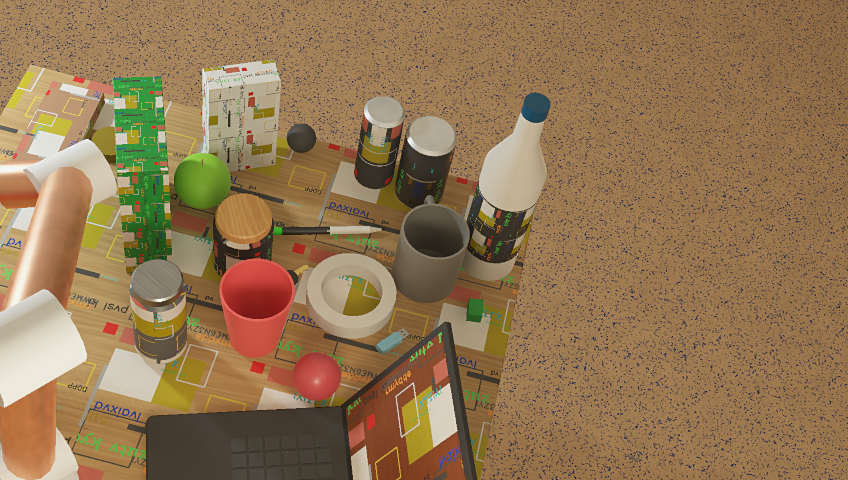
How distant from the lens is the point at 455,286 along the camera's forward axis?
4.997 ft

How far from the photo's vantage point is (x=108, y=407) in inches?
53.35

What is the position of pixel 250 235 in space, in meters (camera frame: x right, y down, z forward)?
(-0.204, -0.005, 1.398)

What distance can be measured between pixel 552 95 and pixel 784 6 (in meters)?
0.825

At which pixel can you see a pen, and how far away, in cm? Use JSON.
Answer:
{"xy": [325, 230], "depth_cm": 153.3}

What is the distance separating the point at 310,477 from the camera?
1.328 metres

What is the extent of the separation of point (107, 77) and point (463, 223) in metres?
1.636

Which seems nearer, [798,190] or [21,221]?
[21,221]

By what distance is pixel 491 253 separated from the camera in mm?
1487

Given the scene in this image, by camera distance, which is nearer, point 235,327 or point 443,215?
point 235,327

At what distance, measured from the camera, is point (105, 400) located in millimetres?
1360

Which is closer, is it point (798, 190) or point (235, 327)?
point (235, 327)

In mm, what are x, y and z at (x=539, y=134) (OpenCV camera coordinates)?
(131, -119, 1344)

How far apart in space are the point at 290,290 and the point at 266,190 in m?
0.239

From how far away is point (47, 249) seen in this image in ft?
3.392

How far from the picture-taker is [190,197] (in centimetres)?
149.3

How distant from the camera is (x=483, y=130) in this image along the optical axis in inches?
114.91

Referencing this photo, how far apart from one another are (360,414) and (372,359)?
110mm

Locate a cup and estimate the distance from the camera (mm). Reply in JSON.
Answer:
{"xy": [256, 299], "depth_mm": 1428}
